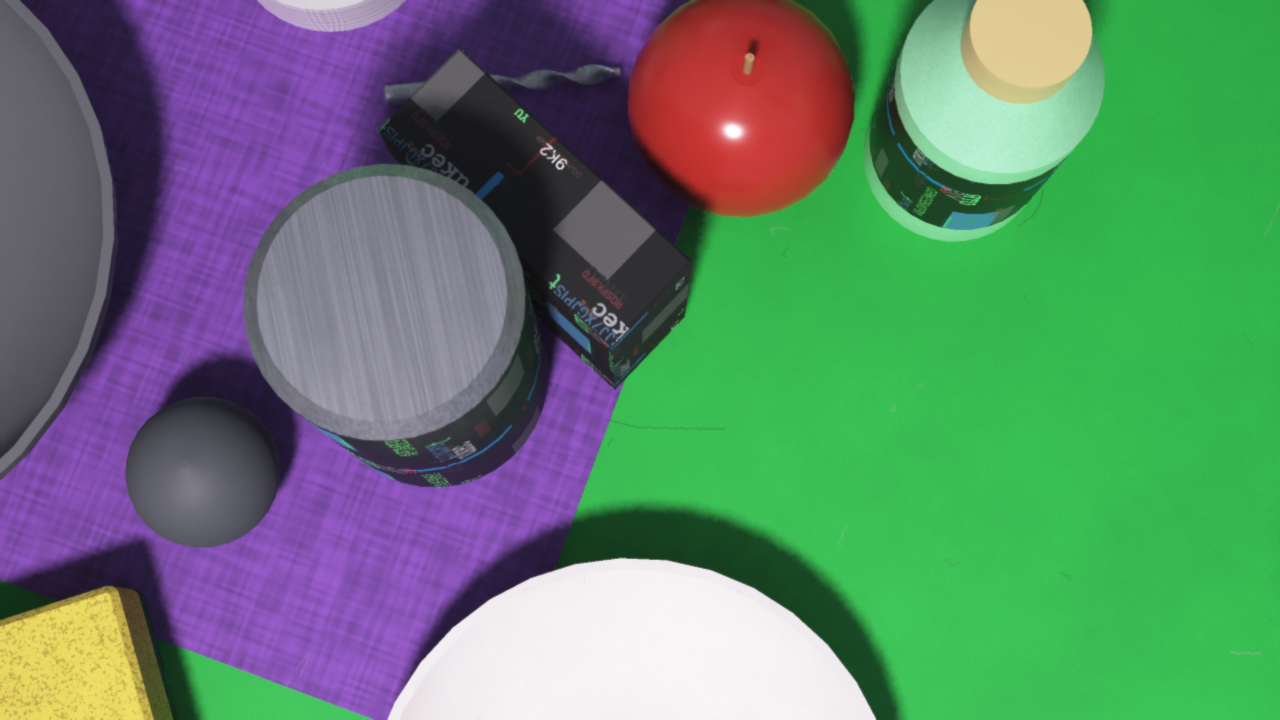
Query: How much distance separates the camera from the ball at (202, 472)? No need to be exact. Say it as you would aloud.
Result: Nineteen inches
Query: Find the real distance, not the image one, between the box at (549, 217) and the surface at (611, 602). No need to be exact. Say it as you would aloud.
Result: Five inches
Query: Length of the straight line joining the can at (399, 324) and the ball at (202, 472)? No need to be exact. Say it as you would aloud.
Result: Four inches
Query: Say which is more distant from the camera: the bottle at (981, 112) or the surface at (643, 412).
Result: The surface at (643, 412)
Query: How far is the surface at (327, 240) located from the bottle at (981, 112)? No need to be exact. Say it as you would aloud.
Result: Seven inches
